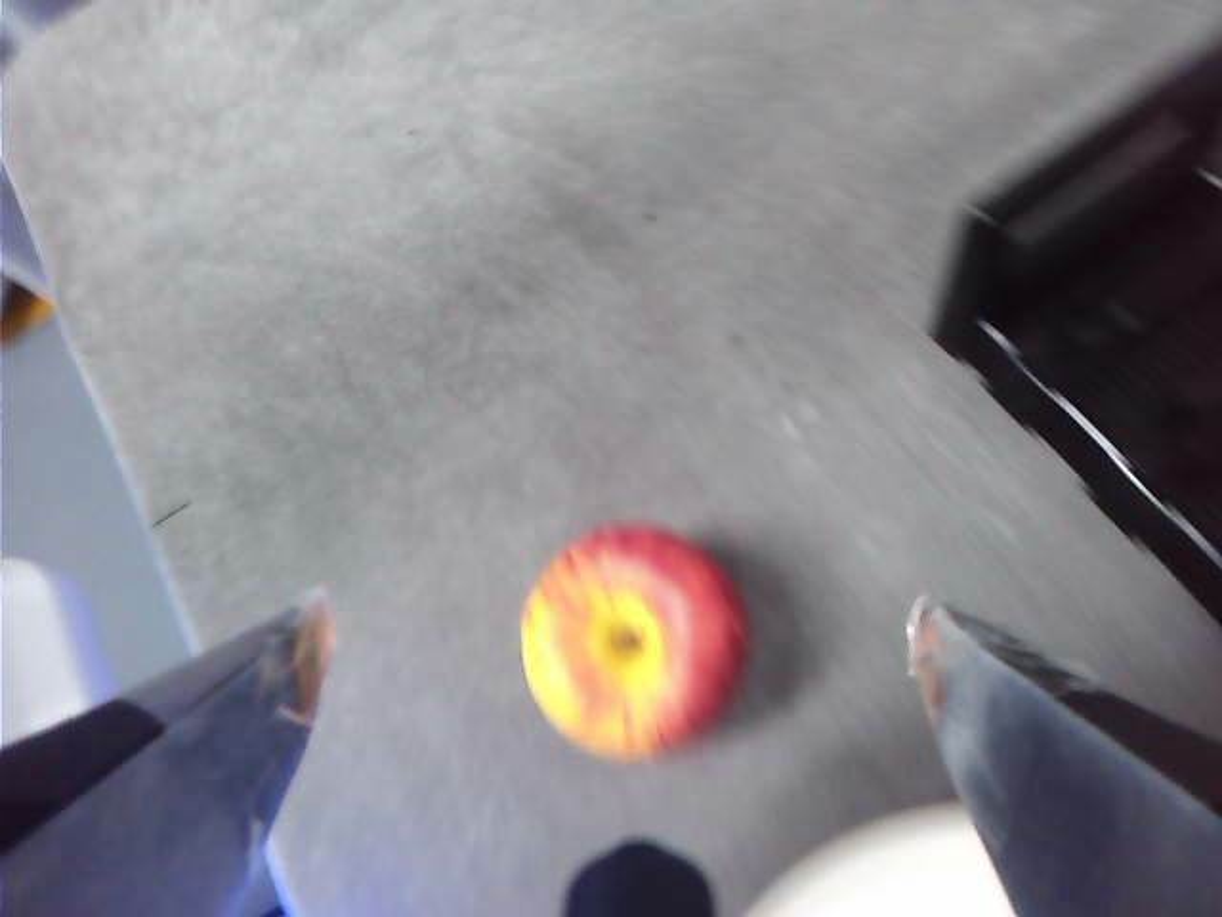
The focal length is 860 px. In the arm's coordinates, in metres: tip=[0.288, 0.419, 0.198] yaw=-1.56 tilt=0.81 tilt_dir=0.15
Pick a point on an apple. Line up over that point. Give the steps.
Apple: at (634, 619)
Spot straight below the gripper: (683, 727)
Offset right in the picture ≈ -0.013 m
Offset up in the picture ≈ 0.029 m
Picture right, in the arm's axes = (cos(yaw), sin(yaw)) = (cos(-1.56), sin(-1.56)) = (0.011, -1.000)
Picture up, in the arm's axes = (-sin(yaw), cos(yaw)) = (1.000, 0.011)
Move = offset right × picture right + offset up × picture up = -0.013 × (0.011, -1.000) + 0.029 × (1.000, 0.011) = (0.029, 0.013) m
Goal = tip + move = (0.288, 0.419) + (0.029, 0.013) = (0.317, 0.432) m
Distance to move = √(0.029² + 0.013²) = 0.032 m
Lined up already (within 0.02 m)? 0.032 ≥ 0.02, so no
